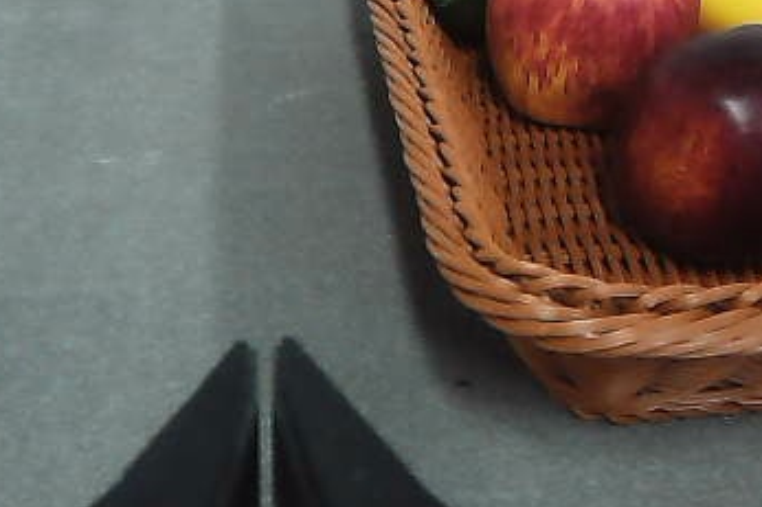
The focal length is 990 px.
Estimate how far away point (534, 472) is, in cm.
24.6
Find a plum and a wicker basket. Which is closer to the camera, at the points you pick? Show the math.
Plum: pixel (730, 145), depth ≈ 25.7 cm
Wicker basket: pixel (633, 336), depth ≈ 20.5 cm
Comparison: 20.5 < 25.7
Closer: wicker basket
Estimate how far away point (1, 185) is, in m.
0.36
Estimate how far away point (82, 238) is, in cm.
33.4
